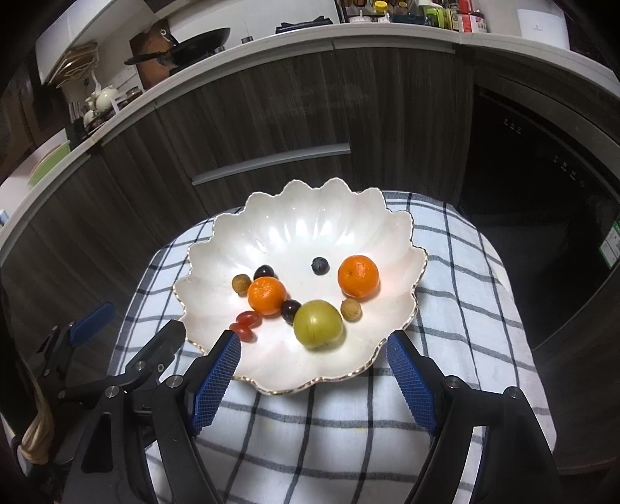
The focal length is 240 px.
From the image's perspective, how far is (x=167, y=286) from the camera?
34.4 centimetres

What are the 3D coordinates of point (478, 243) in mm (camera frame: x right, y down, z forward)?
(235, -34, 279)

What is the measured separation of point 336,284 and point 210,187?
2.367 ft

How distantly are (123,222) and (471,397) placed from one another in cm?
115.9

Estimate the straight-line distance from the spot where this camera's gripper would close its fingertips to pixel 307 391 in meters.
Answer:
0.123

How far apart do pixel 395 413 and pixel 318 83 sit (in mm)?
726

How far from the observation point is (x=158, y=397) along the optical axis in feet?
0.204

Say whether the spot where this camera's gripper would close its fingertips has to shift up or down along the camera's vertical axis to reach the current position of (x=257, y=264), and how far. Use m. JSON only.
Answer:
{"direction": "up", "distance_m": 0.040}

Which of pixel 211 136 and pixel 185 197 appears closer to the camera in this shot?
pixel 211 136

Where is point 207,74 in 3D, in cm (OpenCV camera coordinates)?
(-30.3, -55.4, 46.7)

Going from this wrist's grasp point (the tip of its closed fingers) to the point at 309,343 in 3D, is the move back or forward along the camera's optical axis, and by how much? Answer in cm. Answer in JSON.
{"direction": "forward", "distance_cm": 9.0}

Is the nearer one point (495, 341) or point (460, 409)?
point (460, 409)

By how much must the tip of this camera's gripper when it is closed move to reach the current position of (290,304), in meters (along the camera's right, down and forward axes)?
(-0.025, 0.002, 0.121)

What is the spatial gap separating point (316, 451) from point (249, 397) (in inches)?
3.54

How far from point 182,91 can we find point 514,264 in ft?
3.517

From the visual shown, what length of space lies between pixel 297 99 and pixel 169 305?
24.06 inches

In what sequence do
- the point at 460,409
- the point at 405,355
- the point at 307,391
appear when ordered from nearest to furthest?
the point at 460,409 < the point at 405,355 < the point at 307,391

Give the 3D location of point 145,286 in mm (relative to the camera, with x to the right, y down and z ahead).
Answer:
(-299, 33, 350)

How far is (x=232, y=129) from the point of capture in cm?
62.4

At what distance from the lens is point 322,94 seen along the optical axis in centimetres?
54.1

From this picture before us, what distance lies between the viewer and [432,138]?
61.2 cm

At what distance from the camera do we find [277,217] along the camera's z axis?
342mm

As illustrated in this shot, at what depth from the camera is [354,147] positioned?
0.670 m

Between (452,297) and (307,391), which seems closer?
(307,391)

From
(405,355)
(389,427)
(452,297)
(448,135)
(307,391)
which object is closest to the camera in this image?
(405,355)

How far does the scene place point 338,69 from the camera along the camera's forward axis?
477mm

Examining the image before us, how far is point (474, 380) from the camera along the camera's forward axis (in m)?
0.171
